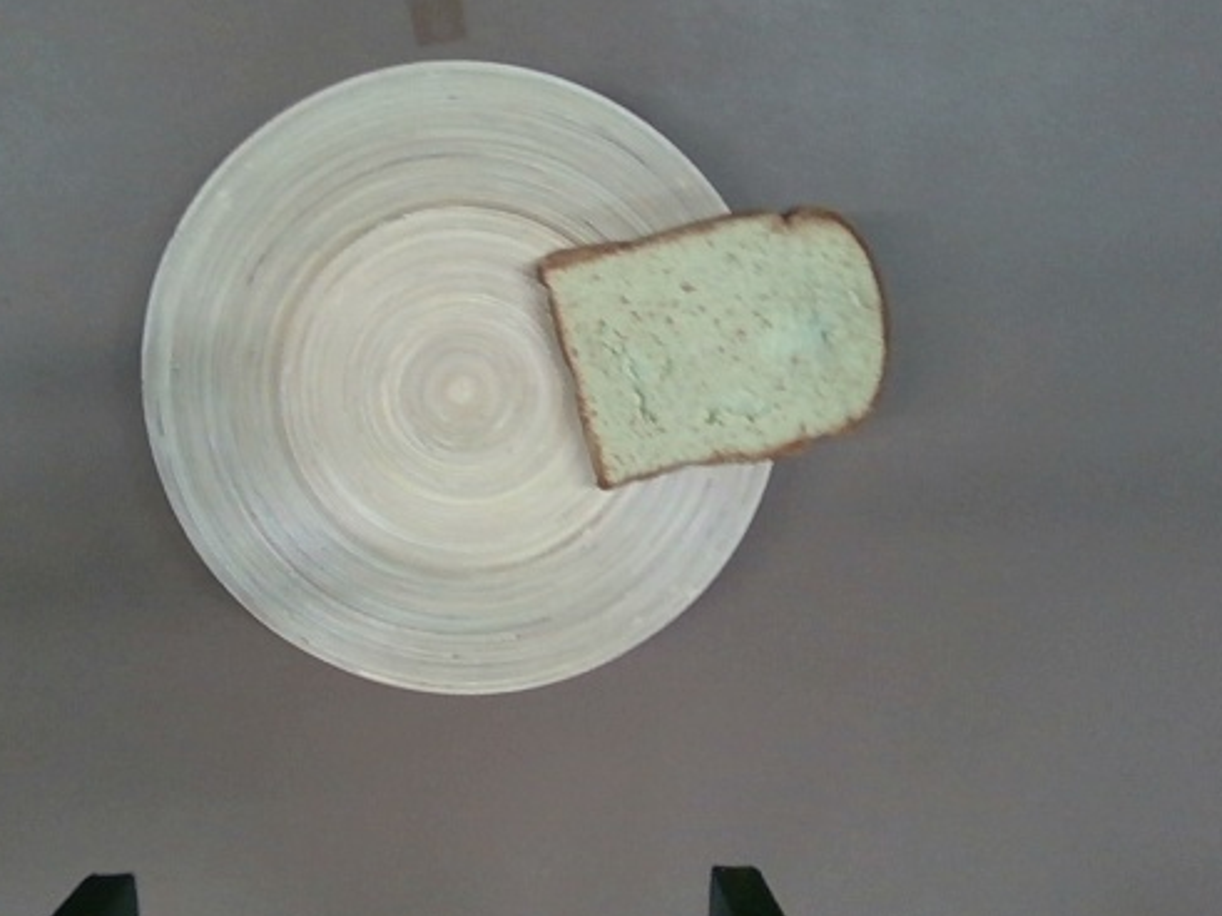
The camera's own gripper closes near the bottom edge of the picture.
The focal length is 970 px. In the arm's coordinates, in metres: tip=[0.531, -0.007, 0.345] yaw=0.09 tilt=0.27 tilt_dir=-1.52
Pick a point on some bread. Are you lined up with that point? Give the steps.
Bread: pixel (722, 339)
Where the gripper would land: (475, 406)
Offset right in the image: about 0.113 m
Offset up in the image: about 0.040 m
Image right, in the arm's axes = (cos(yaw), sin(yaw)) = (cos(0.09), sin(0.09)) = (0.996, 0.090)
Image up, in the arm's axes = (-sin(yaw), cos(yaw)) = (-0.090, 0.996)
Move = offset right * image right + offset up * image up = 0.113 * (0.996, 0.090) + 0.040 * (-0.090, 0.996) = (0.109, 0.050) m
Goal = tip + move = (0.531, -0.007) + (0.109, 0.050) = (0.640, 0.043) m
Length of the move = sqrt(0.109^2 + 0.050^2) = 0.120 m
Lined up (within 0.02 m)? 0.120 >= 0.02, so no
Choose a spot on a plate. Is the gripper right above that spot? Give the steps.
Plate: pixel (369, 449)
Where the gripper would land: (475, 406)
Offset right in the image: about -0.054 m
Offset up in the image: about -0.020 m
Image right, in the arm's axes = (cos(yaw), sin(yaw)) = (cos(0.09), sin(0.09)) = (0.996, 0.090)
Image up, in the arm's axes = (-sin(yaw), cos(yaw)) = (-0.090, 0.996)
Move = offset right * image right + offset up * image up = -0.054 * (0.996, 0.090) + (-0.020) * (-0.090, 0.996) = (-0.052, -0.025) m
Goal = tip + move = (0.531, -0.007) + (-0.052, -0.025) = (0.479, -0.032) m
Length of the move = sqrt((-0.052)^2 + (-0.025)^2) = 0.058 m
Lined up (within 0.02 m)? 0.058 >= 0.02, so no
